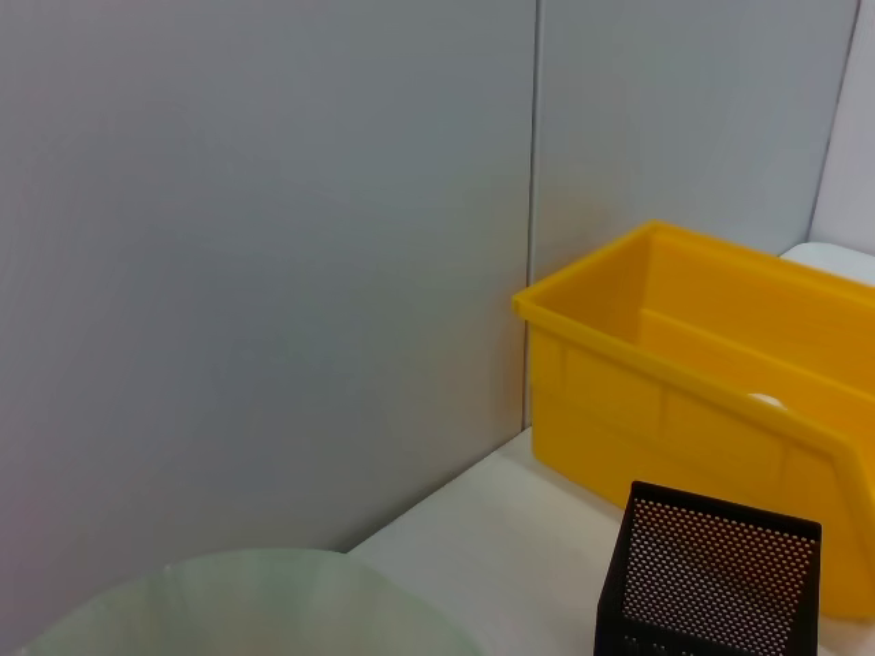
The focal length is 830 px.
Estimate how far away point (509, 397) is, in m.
0.529
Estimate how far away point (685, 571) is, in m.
0.357
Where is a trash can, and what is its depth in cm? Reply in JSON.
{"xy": [684, 398], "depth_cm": 40.4}
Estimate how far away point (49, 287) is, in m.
0.298
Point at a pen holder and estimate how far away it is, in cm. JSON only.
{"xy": [710, 576], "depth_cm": 35.4}
